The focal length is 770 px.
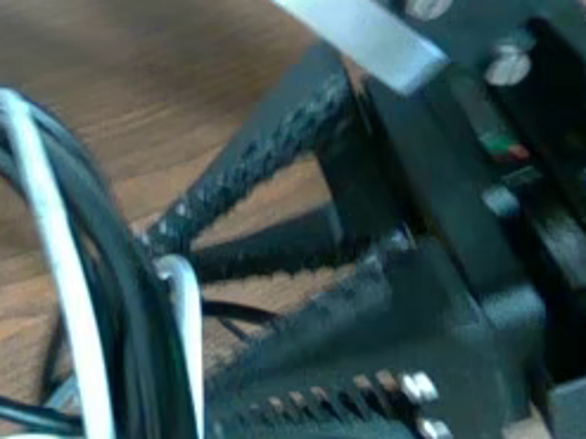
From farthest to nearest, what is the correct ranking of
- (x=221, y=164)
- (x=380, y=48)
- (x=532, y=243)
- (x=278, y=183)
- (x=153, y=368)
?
(x=278, y=183), (x=221, y=164), (x=532, y=243), (x=380, y=48), (x=153, y=368)

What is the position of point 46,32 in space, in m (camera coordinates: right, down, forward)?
(-0.148, -0.113, 0.455)

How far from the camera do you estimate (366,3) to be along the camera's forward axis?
0.395 ft

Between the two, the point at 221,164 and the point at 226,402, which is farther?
the point at 221,164

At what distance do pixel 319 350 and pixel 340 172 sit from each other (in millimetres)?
63

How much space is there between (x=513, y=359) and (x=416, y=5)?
2.49 inches

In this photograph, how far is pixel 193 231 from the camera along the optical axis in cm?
20.2

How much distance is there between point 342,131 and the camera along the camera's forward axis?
197 millimetres

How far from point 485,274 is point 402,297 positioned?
0.01 metres

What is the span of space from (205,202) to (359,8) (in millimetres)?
88

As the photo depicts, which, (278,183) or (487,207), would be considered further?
(278,183)

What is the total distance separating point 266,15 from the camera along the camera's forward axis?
0.56 m

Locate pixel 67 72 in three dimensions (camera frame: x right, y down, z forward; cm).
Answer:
(-13.3, -8.7, 45.0)

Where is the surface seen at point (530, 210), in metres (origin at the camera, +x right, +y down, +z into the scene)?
(0.041, -0.001, 0.150)

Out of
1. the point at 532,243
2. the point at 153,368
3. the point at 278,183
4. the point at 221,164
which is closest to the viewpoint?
the point at 153,368

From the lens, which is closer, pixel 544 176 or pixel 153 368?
pixel 153 368

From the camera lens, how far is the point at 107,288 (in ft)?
0.32

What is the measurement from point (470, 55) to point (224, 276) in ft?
0.35

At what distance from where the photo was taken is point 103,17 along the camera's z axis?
0.48m

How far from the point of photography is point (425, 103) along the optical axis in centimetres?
17.3

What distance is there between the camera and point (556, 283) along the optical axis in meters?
0.15

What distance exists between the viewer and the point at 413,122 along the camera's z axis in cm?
17.1

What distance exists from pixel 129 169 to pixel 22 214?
7.4 cm
